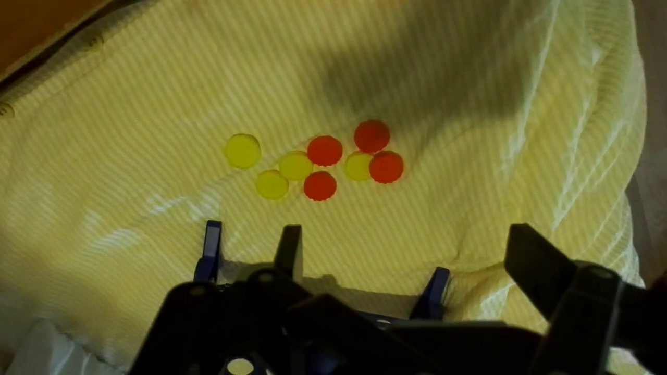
- From where this photo was taken, how far away is the red disc seen at (320, 181)?
A) 370 mm
B) 169 mm
- A
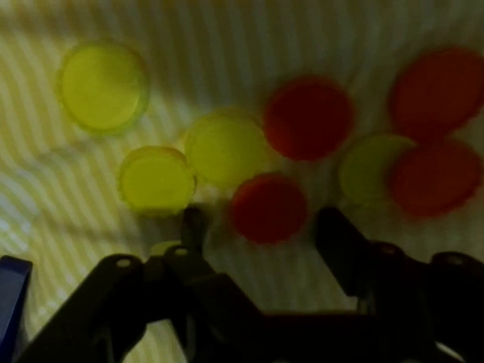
- From where this photo was taken, how far away is the orange chip seen at (445, 83)?
A) 124 mm
B) 86 mm
- A
